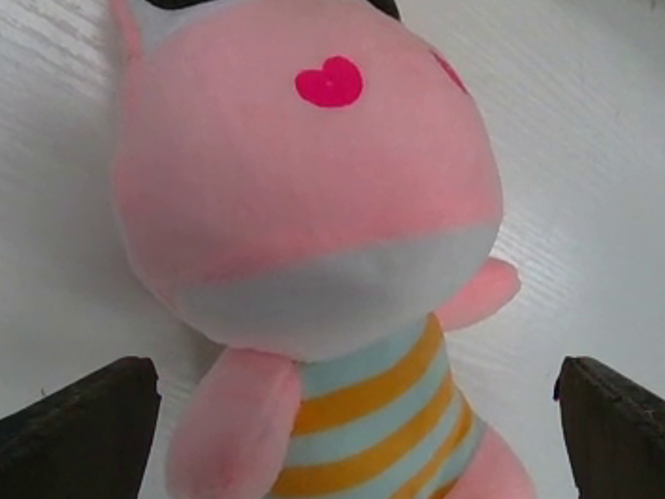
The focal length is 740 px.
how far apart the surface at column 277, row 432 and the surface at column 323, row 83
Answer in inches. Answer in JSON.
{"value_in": 3.3}
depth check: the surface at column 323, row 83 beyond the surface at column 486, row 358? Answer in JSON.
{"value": false}
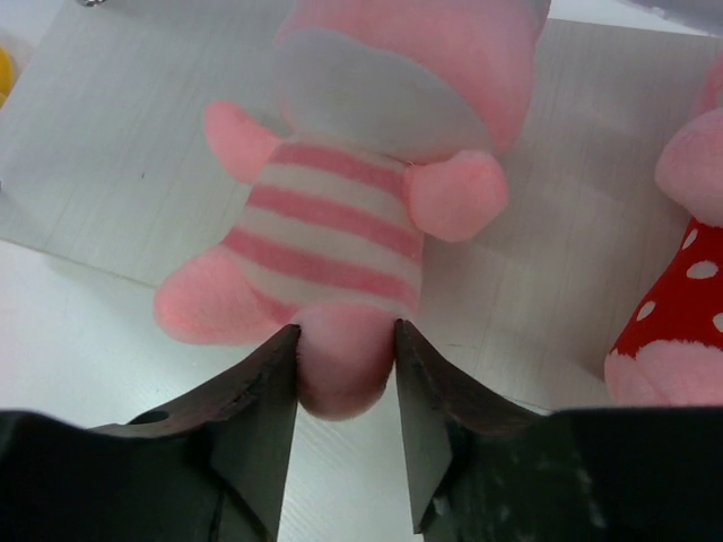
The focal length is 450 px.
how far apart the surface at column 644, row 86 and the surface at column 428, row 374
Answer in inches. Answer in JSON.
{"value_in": 8.1}
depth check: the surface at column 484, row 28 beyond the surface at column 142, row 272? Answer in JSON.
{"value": false}
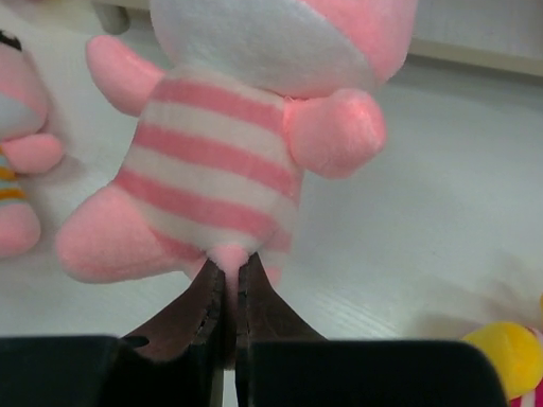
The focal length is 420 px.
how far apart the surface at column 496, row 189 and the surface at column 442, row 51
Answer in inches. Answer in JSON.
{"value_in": 4.7}
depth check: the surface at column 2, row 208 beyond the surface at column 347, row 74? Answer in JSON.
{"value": true}
